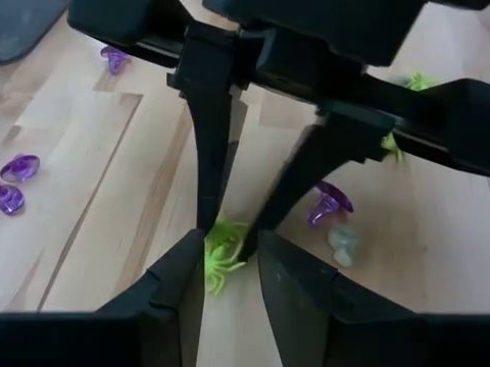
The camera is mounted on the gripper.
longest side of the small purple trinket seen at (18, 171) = 2 cm
